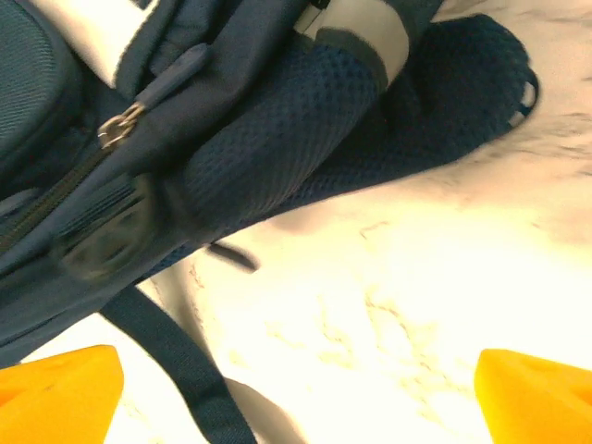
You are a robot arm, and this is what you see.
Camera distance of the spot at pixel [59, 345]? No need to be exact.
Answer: About 0.26 m.
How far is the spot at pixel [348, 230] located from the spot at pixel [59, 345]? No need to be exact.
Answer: I'd say 0.24 m.
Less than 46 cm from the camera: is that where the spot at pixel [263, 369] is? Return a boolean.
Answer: true
